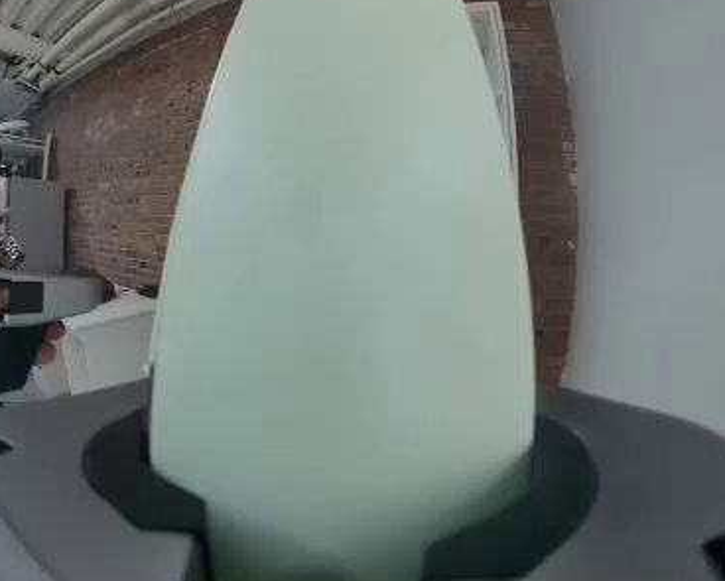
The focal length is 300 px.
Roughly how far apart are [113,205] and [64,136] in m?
1.32

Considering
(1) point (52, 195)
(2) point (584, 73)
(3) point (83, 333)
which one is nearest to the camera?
(2) point (584, 73)

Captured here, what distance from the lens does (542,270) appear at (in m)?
1.09

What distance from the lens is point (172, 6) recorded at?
1072mm

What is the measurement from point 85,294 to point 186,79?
1894mm

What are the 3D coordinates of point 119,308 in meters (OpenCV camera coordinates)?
(-1.283, 0.156, 1.328)

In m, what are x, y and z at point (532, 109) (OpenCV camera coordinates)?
(0.697, -0.674, 0.965)

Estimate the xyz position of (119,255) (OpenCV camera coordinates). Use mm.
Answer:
(-1692, -171, 1701)

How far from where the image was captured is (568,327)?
1.10 meters

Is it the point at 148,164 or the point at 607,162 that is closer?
the point at 607,162

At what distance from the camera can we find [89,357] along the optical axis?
112.5 cm

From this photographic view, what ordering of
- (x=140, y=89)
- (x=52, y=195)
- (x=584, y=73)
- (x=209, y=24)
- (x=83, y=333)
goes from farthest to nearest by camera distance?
(x=52, y=195) > (x=140, y=89) > (x=209, y=24) > (x=83, y=333) > (x=584, y=73)

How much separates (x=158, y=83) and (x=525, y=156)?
215.7 centimetres

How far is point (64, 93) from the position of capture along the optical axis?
1.72 m

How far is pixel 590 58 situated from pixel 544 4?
0.42 meters

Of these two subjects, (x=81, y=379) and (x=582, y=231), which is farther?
(x=81, y=379)

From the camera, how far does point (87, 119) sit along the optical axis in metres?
1.63

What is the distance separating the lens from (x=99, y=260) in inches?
70.56

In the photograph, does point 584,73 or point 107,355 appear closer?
point 584,73

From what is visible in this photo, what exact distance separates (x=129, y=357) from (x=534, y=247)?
1.93 meters

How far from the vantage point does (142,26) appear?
1.16m

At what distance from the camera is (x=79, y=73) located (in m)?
1.59

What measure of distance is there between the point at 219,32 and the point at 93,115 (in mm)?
1466
